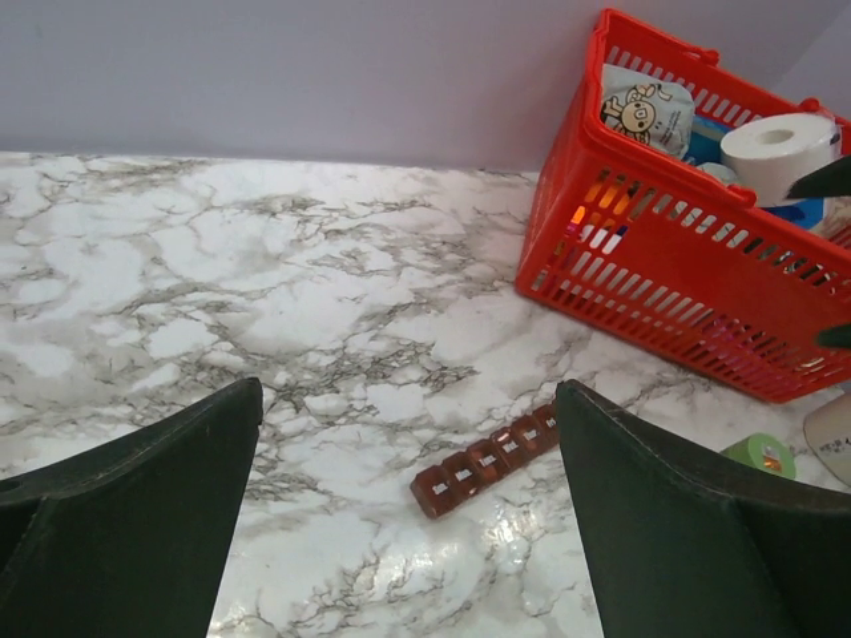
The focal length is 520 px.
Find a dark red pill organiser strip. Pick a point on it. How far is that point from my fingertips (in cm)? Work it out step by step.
Where the fingertips would meet: at (406, 391), depth ≈ 14.9 cm
Dark red pill organiser strip: at (454, 481), depth ≈ 44.8 cm
Forward = object depth - fingertip depth = 44.8 - 14.9 = 29.9 cm
Right of the fingertips ≈ 2.8 cm
Down from the fingertips ≈ 11.6 cm
Total distance = sqrt(forward^2 + right^2 + down^2) = sqrt(29.9^2 + 2.8^2 + 11.6^2) = 32.2 cm
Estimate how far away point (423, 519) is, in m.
0.445
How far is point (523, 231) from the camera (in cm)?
71.6
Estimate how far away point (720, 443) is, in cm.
60.1
